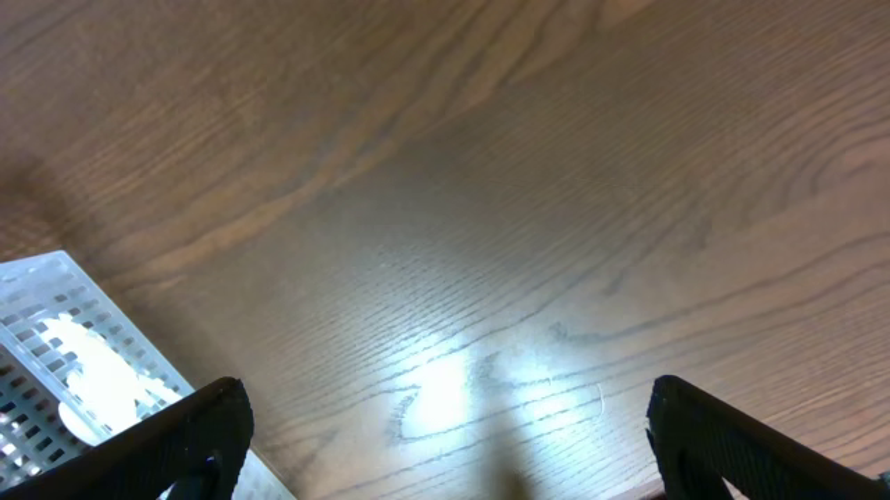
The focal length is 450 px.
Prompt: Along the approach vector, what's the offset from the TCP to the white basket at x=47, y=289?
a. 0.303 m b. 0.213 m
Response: b. 0.213 m

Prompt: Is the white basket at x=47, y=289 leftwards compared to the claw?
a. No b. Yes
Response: b. Yes

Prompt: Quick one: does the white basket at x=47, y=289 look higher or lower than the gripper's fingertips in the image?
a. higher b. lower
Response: a. higher

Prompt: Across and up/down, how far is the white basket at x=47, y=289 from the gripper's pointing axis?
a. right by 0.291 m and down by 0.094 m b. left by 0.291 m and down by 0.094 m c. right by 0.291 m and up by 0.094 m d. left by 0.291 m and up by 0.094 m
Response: b. left by 0.291 m and down by 0.094 m

